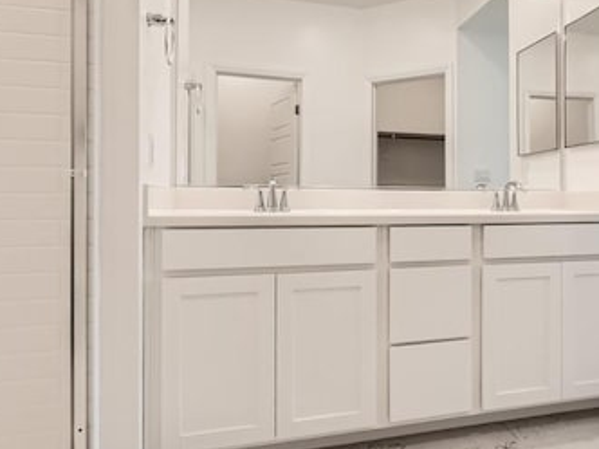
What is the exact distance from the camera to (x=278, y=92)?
2.12 meters

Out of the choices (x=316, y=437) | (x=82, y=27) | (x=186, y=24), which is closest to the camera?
(x=82, y=27)

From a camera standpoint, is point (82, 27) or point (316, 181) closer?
point (82, 27)

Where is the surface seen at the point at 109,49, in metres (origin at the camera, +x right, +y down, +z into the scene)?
(-0.52, -0.49, 1.48)

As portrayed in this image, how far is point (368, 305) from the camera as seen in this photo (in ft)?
5.52

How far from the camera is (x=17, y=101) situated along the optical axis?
1642mm

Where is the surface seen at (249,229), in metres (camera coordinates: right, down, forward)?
(-0.14, 0.01, 1.61)

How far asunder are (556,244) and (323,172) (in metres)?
0.99

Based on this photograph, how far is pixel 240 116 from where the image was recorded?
2.10m

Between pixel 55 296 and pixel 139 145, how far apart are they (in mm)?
492

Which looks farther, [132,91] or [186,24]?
[186,24]

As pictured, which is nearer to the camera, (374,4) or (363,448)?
(363,448)

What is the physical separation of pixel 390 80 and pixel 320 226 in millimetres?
909

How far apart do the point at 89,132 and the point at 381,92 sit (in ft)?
4.00

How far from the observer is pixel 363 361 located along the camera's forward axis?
169 centimetres

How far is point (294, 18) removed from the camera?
2.12 metres

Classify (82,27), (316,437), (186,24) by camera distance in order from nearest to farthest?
(82,27), (316,437), (186,24)

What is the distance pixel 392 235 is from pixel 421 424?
0.71 metres

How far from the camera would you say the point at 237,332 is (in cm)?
163

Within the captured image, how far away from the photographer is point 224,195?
2.08 m

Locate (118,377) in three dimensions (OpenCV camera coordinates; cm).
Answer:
(-49, 42, 156)

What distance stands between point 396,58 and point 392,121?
29cm

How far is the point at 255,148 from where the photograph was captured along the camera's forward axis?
2099 millimetres
